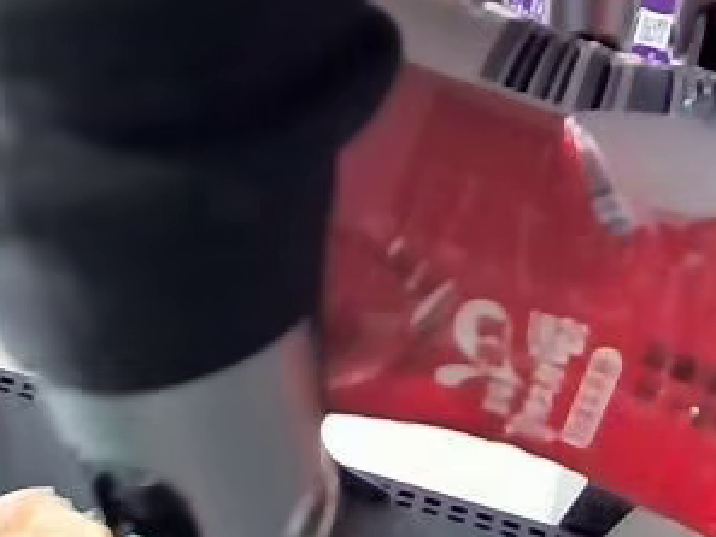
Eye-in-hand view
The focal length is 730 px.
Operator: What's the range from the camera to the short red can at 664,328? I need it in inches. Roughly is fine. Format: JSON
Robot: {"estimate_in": 3}
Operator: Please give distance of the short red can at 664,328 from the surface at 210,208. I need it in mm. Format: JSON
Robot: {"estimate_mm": 55}
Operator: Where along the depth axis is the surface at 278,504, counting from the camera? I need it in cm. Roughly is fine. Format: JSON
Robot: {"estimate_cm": 8}
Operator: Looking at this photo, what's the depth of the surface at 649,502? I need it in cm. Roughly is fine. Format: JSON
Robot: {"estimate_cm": 9}
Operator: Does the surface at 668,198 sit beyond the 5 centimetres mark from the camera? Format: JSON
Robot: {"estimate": true}
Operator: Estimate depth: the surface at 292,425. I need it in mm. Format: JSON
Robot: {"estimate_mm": 78}
